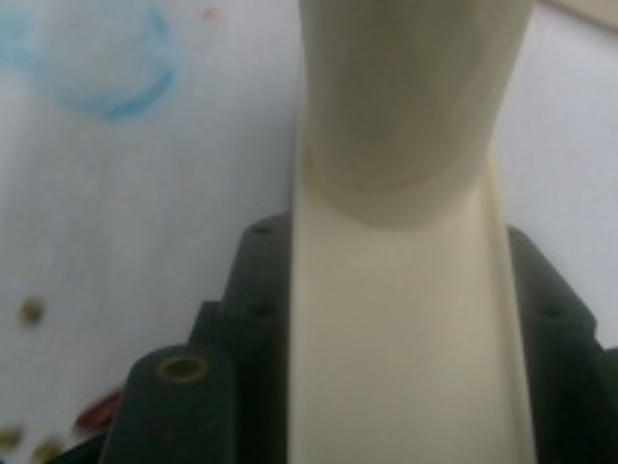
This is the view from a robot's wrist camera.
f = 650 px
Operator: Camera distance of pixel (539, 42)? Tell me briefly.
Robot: Somewhere near 9 inches.
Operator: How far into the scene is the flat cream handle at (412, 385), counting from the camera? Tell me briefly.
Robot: Approximately 3 inches.
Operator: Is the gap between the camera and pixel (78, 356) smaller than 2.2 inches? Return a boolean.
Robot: false
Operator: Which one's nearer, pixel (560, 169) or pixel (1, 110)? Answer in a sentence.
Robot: Pixel (1, 110) is nearer the lens.
